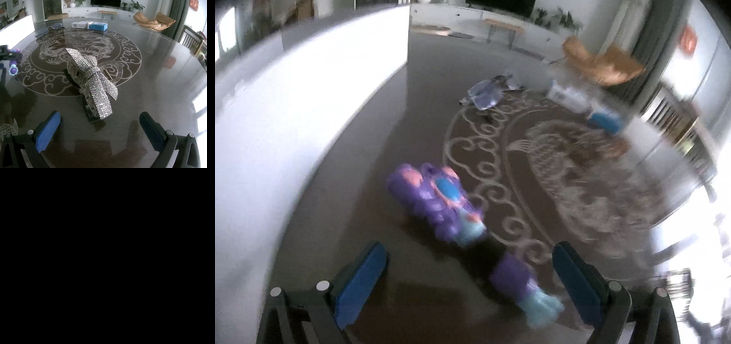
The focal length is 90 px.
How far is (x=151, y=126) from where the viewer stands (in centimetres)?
7.6

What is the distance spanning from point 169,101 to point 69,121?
0.561 feet

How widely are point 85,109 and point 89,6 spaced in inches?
121.40

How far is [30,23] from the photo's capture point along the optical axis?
0.949ft

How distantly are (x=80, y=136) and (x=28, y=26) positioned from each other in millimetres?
523

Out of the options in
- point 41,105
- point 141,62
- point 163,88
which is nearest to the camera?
point 41,105

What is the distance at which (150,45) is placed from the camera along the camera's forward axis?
0.917 ft

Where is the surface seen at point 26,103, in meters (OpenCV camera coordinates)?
(-0.121, 0.031, 0.110)

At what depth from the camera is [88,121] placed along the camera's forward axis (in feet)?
0.360

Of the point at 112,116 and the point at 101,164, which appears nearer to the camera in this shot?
the point at 101,164

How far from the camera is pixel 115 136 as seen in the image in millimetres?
100

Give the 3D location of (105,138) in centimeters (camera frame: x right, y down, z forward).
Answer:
(0.3, 6.5, 9.8)

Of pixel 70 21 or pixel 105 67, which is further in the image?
pixel 70 21

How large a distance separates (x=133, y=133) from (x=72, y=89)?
10.7cm

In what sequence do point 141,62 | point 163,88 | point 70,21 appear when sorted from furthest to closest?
point 70,21 → point 141,62 → point 163,88

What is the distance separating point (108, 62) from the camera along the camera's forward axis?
186 mm

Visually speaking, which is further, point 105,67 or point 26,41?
point 26,41

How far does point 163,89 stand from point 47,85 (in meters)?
0.211

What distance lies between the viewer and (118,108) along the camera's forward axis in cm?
12.6

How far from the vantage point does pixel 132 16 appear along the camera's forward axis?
1.900m

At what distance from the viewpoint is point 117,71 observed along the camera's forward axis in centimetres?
17.2

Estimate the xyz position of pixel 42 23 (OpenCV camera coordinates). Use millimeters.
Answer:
(-412, -426, 445)

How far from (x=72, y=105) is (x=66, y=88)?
0.032 m
